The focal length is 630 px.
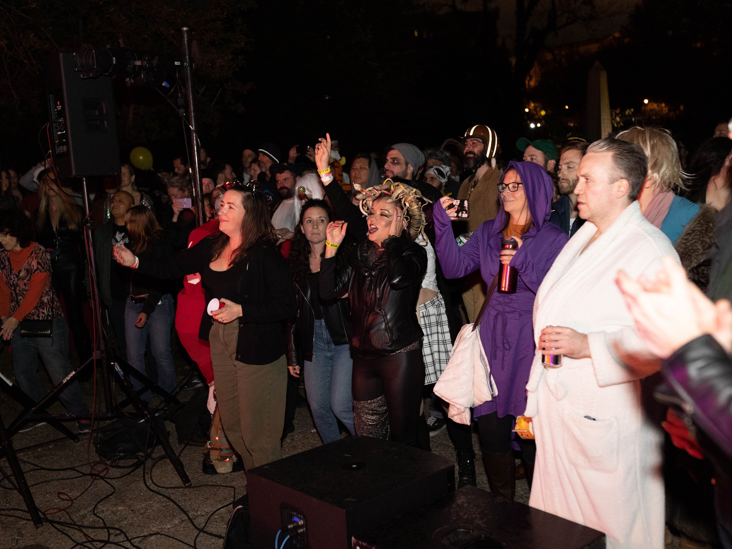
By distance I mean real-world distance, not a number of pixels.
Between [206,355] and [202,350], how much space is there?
2.7 inches

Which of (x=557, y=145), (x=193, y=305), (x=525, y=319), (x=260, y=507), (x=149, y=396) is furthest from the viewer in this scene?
(x=557, y=145)

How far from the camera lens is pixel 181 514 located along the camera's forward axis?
152 inches

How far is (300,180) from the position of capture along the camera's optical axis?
628cm

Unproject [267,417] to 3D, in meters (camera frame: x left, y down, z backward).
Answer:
(0.59, 0.86, -3.78)

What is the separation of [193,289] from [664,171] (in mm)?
3278

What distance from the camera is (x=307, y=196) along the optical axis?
572 centimetres

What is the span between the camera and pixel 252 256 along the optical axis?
146 inches

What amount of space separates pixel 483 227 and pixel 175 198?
4145 millimetres

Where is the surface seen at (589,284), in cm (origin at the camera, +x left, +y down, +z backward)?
(-88, 4, -249)

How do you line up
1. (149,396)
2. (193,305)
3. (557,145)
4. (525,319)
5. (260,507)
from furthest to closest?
(557,145)
(149,396)
(193,305)
(525,319)
(260,507)

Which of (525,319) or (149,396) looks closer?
(525,319)

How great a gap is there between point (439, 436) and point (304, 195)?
2345 millimetres

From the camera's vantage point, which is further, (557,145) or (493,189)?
(557,145)

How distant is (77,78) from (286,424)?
116 inches

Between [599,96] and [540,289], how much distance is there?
269 inches

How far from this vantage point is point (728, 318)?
3.99ft

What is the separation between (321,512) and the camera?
2128mm

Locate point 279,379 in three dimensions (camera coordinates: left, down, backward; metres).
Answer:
(0.53, 0.64, -3.80)

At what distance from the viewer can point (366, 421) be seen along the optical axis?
361 cm

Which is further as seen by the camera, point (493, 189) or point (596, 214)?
point (493, 189)

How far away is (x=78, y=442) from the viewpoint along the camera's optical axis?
5.13 meters

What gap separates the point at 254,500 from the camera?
7.98ft
